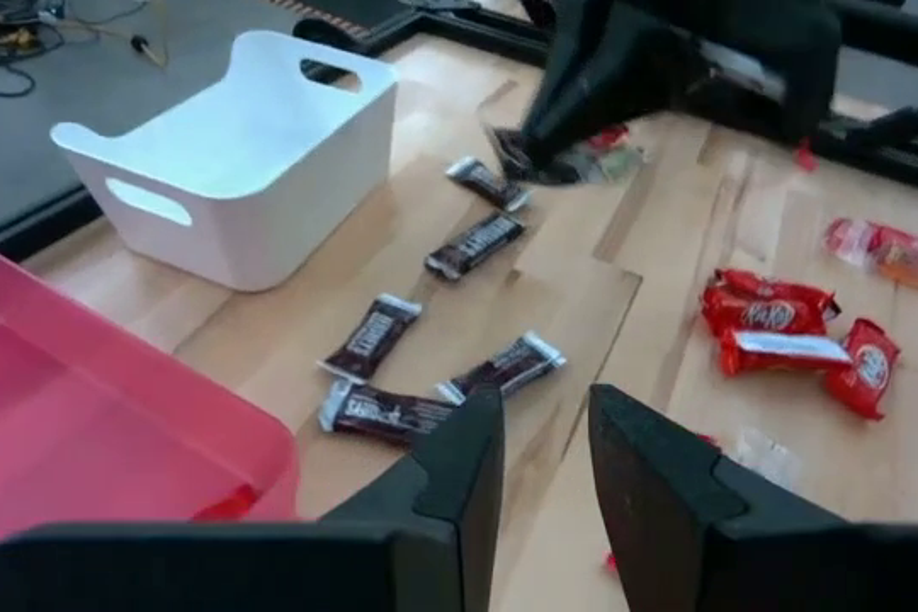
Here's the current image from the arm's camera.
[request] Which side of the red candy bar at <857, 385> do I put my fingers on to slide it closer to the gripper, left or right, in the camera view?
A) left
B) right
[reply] B
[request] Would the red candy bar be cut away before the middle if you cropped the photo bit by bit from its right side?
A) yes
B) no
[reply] A
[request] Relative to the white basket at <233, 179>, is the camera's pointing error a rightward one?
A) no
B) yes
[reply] B
